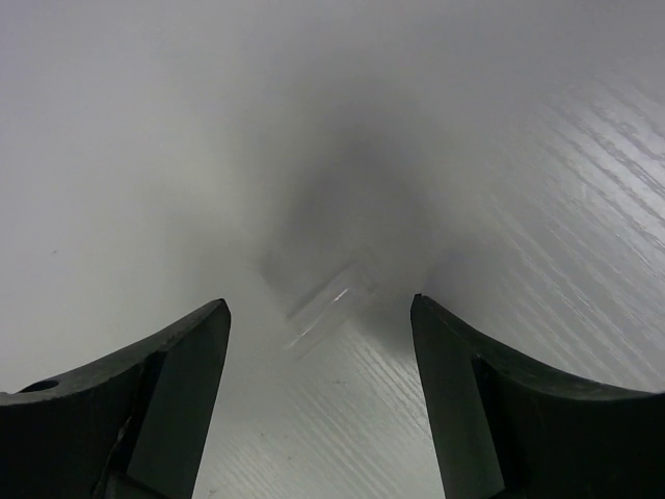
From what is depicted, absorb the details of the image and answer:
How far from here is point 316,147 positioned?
15.0 cm

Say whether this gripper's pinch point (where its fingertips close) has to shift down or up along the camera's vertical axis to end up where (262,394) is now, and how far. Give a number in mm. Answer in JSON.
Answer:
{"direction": "down", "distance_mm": 44}

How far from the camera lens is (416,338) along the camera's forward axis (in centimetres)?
14.4

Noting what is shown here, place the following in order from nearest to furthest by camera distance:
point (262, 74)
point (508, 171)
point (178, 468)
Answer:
point (178, 468)
point (508, 171)
point (262, 74)

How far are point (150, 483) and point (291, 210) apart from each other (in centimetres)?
10.0

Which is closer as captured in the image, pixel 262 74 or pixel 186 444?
pixel 186 444

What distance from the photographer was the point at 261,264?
16.9cm

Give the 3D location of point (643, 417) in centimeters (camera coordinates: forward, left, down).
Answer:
(4.2, -3.2, 1.7)

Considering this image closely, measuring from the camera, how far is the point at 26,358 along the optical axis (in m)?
0.240

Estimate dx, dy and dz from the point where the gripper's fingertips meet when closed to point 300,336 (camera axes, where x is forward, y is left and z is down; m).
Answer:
(0.019, 0.009, 0.015)

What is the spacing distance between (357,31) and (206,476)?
21.2 centimetres

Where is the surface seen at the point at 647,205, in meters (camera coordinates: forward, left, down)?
(0.118, -0.091, -0.014)

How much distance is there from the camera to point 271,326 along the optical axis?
0.173 meters

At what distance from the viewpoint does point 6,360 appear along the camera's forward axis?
24.7 centimetres

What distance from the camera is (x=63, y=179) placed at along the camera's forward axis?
0.200 metres

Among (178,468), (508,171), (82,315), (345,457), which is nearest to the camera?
(178,468)

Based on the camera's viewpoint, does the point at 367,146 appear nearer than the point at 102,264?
Yes

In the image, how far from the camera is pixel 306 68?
146mm

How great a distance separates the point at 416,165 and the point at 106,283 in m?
0.162

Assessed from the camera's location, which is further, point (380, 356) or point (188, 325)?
point (380, 356)

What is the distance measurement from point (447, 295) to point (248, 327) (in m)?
0.085

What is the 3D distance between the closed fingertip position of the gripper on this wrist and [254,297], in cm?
3.7

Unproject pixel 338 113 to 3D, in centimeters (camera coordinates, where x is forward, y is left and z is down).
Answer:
(14.5, -0.1, -4.9)

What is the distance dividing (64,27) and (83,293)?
12.6 cm

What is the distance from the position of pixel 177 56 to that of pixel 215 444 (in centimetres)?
17.5

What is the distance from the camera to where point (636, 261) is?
12.1cm

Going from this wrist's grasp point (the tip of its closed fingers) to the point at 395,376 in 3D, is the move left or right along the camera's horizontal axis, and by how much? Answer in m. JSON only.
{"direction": "right", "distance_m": 0.028}
